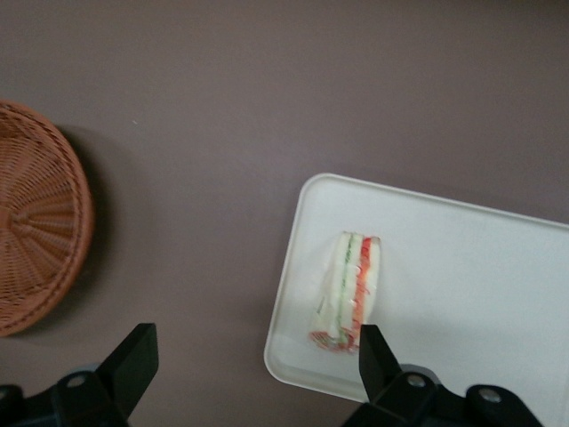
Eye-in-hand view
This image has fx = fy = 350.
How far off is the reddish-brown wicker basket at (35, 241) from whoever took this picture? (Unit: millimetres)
450
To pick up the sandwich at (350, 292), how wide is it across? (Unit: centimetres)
6.4
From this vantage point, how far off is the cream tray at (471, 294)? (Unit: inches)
16.4
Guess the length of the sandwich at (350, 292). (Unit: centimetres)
14.6
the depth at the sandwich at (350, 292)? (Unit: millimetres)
402
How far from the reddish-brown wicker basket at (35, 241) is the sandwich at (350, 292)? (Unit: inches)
16.2
